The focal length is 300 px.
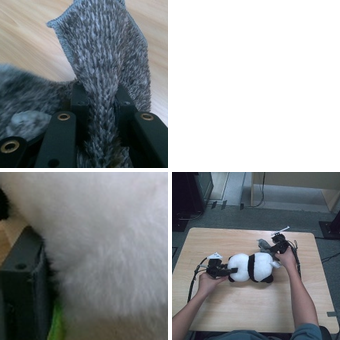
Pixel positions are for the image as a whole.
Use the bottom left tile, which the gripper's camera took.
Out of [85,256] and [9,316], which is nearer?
[9,316]

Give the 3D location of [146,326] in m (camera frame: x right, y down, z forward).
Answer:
(0.021, 0.023, 0.100)

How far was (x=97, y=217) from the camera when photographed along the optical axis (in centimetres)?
9.4

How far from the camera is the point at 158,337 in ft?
0.33

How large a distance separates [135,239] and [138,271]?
10 mm

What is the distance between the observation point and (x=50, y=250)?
94 mm

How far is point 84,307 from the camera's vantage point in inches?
3.94

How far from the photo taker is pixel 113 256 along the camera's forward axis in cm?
9.6

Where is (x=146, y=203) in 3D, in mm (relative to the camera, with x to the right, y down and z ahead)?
(19, -16, 92)

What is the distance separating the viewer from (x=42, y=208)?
0.10 metres

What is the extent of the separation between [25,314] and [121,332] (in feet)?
0.13

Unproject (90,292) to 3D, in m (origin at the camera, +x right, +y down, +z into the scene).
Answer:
(0.002, 0.012, 0.100)

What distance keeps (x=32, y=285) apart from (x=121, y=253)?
0.106 feet

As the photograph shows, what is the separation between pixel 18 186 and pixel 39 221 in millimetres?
16

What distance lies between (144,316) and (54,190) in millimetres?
50

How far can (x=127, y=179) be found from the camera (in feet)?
0.30

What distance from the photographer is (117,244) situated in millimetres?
95

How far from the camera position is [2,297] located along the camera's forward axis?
2.83 inches

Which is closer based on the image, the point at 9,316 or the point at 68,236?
the point at 9,316
